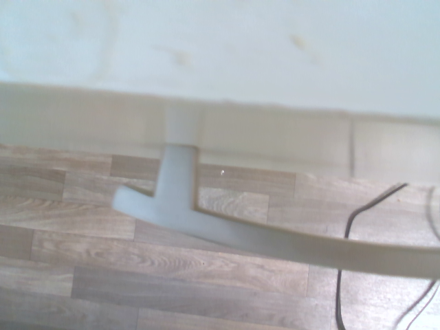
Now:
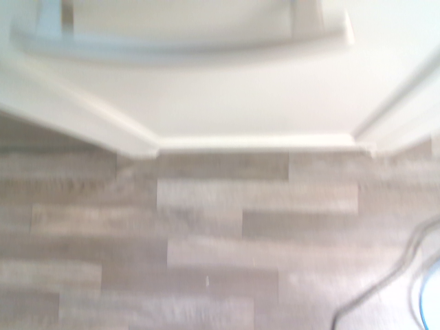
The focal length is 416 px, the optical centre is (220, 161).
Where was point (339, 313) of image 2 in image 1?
[355, 212]
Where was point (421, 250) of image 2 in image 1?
out of view
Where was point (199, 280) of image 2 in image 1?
[214, 171]
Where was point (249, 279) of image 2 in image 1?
[266, 173]
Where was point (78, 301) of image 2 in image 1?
[86, 184]
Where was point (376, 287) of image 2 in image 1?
[396, 188]
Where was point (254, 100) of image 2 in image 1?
out of view
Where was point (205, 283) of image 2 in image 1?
[220, 174]
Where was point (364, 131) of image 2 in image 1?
out of view
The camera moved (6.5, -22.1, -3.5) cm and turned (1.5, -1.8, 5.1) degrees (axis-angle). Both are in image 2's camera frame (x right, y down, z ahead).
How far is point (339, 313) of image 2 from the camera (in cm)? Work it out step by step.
Same point in image 1: (355, 212)
Lens distortion: small
Without the rotation = (355, 212) rotated by (-1.5, 1.8, -5.1) degrees = (375, 211)
Shift in y = 211 - 313 = -102 px
Pixels from centre = 211 - 161 = 50 px
Depth = (focal length * move down - pixels from centre * move ahead) / shift = (416 * (-22.1) - 50 * (-3.5)) / (-102) = (-9193.6 - (-175)) / (-102) = -9018.6 / (-102) = 88.4 cm
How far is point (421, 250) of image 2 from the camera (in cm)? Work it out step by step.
Same point in image 1: out of view, so can't triangulate
Estimated depth: about 88.3 cm
